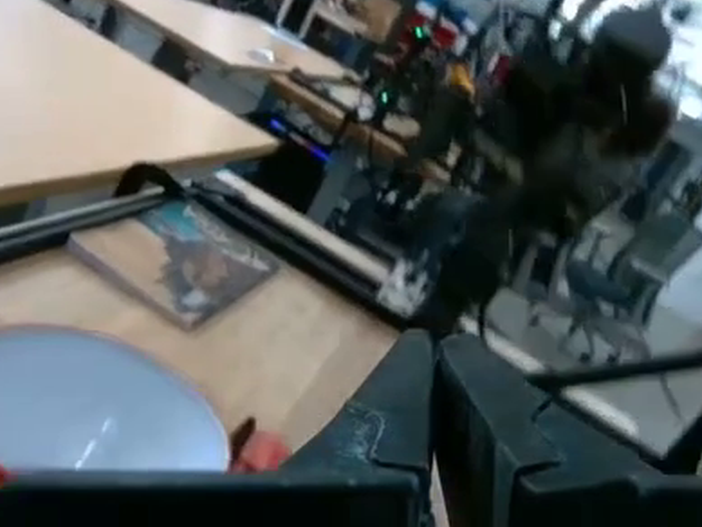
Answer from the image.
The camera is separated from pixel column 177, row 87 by 54.6 in.
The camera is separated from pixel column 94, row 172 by 32.1 in.
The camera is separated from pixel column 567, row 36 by 17.5 in.
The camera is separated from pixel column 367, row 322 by 29.7 in.
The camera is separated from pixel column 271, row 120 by 102.7 in.
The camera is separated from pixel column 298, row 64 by 111.4 in.
